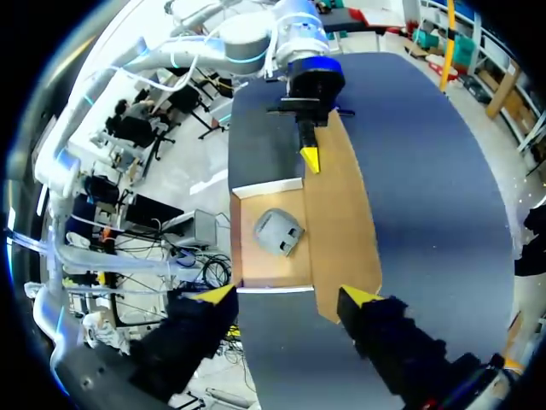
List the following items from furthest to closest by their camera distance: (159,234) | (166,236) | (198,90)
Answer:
(198,90) → (166,236) → (159,234)

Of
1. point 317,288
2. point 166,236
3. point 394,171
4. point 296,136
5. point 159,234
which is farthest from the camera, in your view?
point 166,236

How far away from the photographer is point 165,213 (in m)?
1.373

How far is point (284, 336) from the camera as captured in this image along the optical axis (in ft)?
0.996

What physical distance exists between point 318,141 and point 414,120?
313mm

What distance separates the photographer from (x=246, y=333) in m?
0.332

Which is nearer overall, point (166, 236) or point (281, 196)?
point (281, 196)

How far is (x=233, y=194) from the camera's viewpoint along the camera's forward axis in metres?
0.376

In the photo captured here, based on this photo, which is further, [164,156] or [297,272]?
[164,156]

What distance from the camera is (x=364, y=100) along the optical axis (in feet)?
1.191

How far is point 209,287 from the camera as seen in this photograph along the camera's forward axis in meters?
1.120

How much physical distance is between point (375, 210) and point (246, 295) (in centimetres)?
31.3

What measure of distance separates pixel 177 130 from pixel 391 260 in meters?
3.126

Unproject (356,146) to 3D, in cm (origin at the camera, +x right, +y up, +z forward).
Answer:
(15.4, 15.7, 34.4)

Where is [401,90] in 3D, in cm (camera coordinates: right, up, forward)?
(33.3, 36.7, 33.1)

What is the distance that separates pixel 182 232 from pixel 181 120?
2.407m

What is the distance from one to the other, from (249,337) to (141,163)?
133.10 inches

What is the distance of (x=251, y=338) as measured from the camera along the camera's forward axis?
325mm

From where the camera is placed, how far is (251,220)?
1.261 feet

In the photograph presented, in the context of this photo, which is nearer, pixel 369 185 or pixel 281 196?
pixel 369 185

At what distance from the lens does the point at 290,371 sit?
0.277 metres

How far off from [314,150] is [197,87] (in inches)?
113.09

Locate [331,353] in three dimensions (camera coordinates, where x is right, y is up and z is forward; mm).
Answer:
(88, -257, 264)
